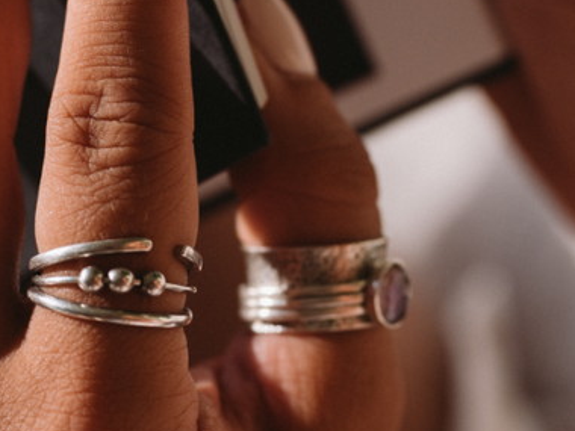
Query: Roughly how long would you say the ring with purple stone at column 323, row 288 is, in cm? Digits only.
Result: 2.2
